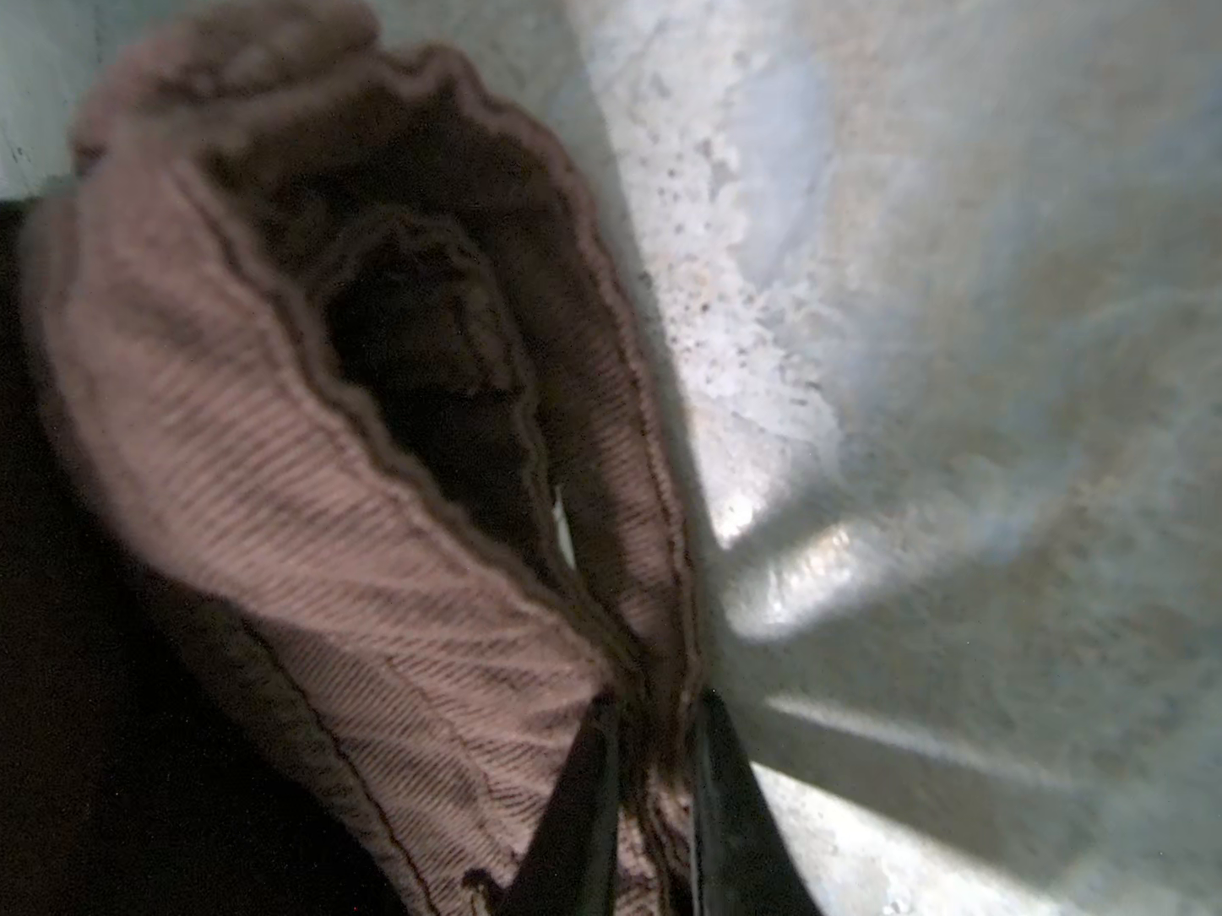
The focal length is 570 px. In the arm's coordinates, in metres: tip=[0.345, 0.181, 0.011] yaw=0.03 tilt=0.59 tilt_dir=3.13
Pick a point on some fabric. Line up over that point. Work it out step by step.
Fabric: pixel (266, 397)
Spot straight below the gripper: (660, 697)
Gap right in the picture ≈ -0.022 m
Gap up in the picture ≈ 0.063 m
Picture right, in the arm's axes = (cos(yaw), sin(yaw)) = (cos(0.03), sin(0.03)) = (1.000, 0.030)
Picture up, in the arm's axes = (-sin(yaw), cos(yaw)) = (-0.030, 1.000)
Move = gap right × picture right + gap up × picture up = -0.022 × (1.000, 0.030) + 0.063 × (-0.030, 1.000) = (-0.024, 0.062) m
Goal = tip + move = (0.345, 0.181) + (-0.024, 0.062) = (0.321, 0.243) m
Distance to move = √((-0.024)² + 0.062²) = 0.066 m
Lined up to begin with (within 0.02 m)? 0.066 ≥ 0.02, so no
